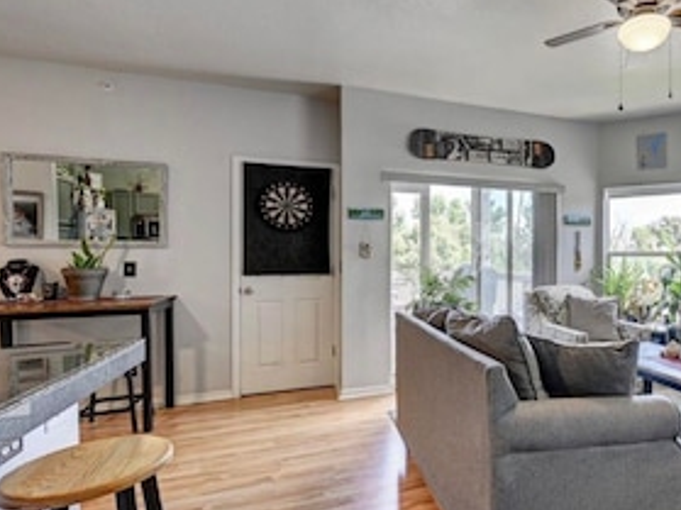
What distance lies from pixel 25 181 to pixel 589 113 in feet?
13.9

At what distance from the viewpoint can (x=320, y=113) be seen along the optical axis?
443 cm

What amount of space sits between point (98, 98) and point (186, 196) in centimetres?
83

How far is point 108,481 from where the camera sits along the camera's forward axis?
1289mm

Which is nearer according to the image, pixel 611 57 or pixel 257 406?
pixel 611 57

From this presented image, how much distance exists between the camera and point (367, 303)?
13.8 ft

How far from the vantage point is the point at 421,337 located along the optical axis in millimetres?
2318

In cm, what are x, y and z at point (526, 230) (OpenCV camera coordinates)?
(181, -24, 483)

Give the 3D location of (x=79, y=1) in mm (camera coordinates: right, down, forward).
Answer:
(-1230, -1274, 3094)

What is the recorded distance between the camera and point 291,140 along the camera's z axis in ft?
14.5

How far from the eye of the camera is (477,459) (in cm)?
165

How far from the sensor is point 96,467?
1.37m

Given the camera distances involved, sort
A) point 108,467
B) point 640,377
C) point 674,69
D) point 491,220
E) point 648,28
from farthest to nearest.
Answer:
1. point 491,220
2. point 674,69
3. point 640,377
4. point 648,28
5. point 108,467

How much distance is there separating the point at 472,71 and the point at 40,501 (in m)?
3.24

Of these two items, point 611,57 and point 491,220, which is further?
point 491,220

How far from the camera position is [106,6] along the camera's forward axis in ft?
10.2

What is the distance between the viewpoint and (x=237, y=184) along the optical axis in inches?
171

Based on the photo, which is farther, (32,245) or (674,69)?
(32,245)

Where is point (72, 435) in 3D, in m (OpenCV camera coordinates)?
(-0.77, 0.55, 1.88)

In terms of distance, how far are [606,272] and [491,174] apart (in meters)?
1.46

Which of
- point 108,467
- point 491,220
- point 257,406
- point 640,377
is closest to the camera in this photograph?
point 108,467

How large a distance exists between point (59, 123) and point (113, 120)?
11.9 inches

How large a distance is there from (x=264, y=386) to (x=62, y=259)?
162cm
